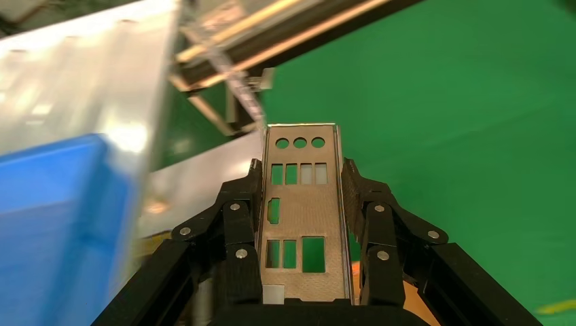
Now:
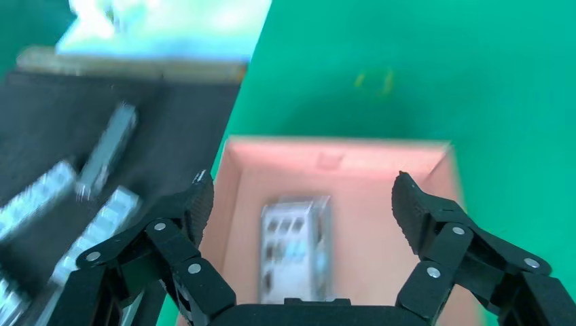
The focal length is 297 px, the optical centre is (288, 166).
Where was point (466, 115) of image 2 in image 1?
[435, 201]
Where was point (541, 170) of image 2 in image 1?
[494, 226]
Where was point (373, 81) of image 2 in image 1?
hidden
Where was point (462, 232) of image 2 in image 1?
on the gripper
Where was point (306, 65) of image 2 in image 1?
hidden
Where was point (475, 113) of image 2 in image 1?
[440, 198]
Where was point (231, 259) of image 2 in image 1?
out of view
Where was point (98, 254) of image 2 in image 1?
on the gripper
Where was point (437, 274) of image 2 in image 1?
on the gripper
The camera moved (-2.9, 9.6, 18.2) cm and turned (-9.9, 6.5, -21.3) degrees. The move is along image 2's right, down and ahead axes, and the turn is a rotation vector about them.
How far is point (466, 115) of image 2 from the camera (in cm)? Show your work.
In image 1: (435, 201)
Lens distortion: small
Corrected for the turn = (435, 201) rotated by (9.9, -6.5, 21.3) degrees = (382, 192)
Parallax in x = 382 − 466 = -84 px
Pixels from centre = 382 − 288 = 94 px
Depth = (focal length × move right − pixels from centre × move ahead) / parallax = (297 × (-2.9) − 94 × 18.2) / (-84) = (-861.3 − 1710.8) / (-84) = -2572.1 / (-84) = 30.6 cm
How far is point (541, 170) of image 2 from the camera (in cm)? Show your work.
In image 1: (494, 226)
Lens distortion: small
Corrected for the turn = (494, 226) rotated by (9.9, -6.5, 21.3) degrees = (419, 230)
Parallax in x = 419 − 541 = -122 px
Pixels from centre = 419 − 288 = 131 px
Depth = (focal length × move right − pixels from centre × move ahead) / parallax = (297 × (-2.9) − 131 × 18.2) / (-122) = (-861.3 − 2384.2) / (-122) = -3245.5 / (-122) = 26.6 cm
